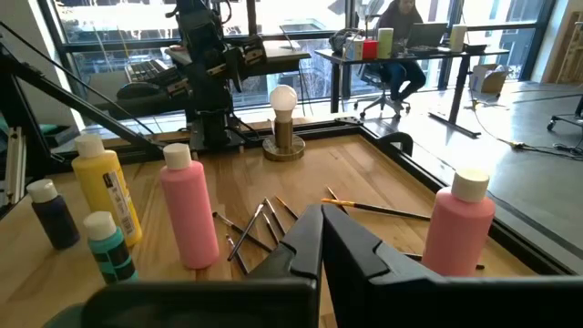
<question>Of the two sideways gaps around the tall pink bottle at (x=183, y=171), is the gap to the left border the smaller one?</question>
<answer>yes</answer>
<question>If you traced a finger across the picture starting from its right side, would it hit the cap at (x=470, y=179) after the tall pink bottle at (x=183, y=171)?</question>
<answer>no</answer>
